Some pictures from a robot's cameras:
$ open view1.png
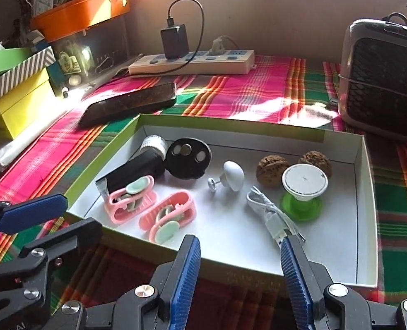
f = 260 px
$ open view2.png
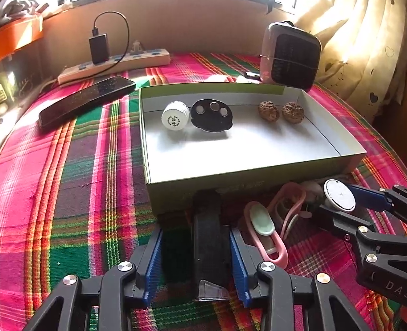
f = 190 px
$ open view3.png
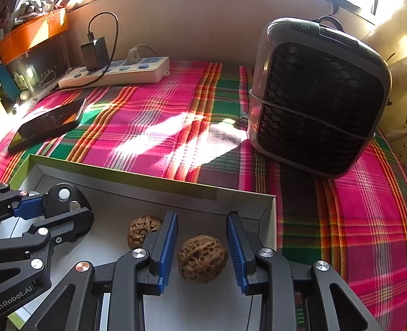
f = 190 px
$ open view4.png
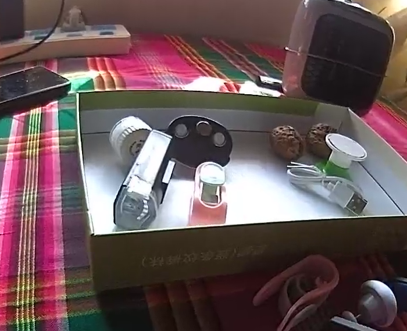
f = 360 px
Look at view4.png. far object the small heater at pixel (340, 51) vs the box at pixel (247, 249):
the small heater
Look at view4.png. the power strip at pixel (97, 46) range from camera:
42.2 cm
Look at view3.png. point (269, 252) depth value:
7.8 cm
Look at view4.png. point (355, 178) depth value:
28.3 cm
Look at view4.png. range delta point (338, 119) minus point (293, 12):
-29.1 cm
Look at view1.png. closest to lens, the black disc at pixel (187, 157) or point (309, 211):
point (309, 211)
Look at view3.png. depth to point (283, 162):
17.0 cm
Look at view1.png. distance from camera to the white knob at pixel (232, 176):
20.7 cm
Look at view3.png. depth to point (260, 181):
16.6 cm
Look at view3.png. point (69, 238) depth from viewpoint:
10.0 cm
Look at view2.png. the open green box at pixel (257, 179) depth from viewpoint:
12.9 cm
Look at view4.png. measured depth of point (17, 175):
21.2 cm
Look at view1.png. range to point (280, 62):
46.5 cm
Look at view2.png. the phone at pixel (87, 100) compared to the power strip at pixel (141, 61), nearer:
the phone
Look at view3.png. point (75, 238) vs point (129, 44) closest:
point (75, 238)
